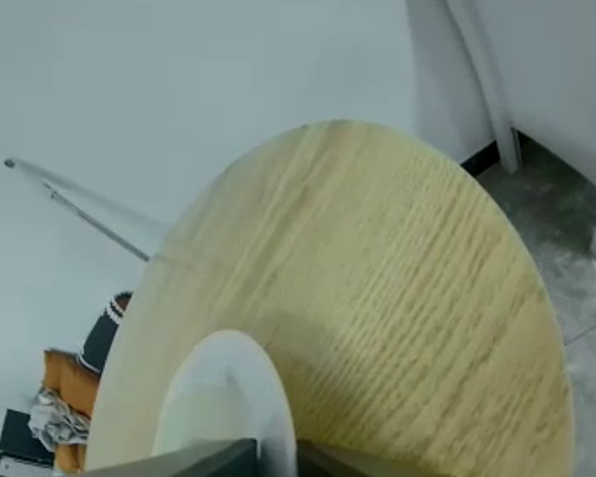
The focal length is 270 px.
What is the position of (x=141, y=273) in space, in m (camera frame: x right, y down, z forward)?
(-0.572, 0.105, 0.890)

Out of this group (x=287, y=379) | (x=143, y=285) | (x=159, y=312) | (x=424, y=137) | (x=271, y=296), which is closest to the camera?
(x=287, y=379)

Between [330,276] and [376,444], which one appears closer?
[376,444]

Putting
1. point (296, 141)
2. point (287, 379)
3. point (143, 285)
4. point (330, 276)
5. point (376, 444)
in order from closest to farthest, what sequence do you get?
point (376, 444), point (287, 379), point (330, 276), point (296, 141), point (143, 285)

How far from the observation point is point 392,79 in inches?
25.90

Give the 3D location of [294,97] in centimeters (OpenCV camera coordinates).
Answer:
(-0.5, -34.5, 65.1)

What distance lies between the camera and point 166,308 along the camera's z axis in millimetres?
278

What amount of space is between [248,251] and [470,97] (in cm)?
84.8

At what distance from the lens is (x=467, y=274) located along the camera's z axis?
0.090 meters

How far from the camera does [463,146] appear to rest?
2.690 ft

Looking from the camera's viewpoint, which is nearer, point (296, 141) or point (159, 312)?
point (296, 141)

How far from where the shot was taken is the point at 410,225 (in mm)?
120

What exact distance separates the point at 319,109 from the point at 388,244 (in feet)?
2.126

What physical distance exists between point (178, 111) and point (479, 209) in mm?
684

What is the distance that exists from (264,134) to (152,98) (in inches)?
11.09

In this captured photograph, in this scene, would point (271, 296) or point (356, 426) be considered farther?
point (271, 296)

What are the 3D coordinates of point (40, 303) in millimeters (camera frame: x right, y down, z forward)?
(-1105, 208, 843)

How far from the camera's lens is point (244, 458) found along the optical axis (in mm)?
74

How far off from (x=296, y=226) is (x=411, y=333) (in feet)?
0.354

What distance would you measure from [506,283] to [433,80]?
79.0 centimetres

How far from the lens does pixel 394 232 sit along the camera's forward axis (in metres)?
0.124

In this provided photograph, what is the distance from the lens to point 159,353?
23.5 centimetres

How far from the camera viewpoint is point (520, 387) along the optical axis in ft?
0.190
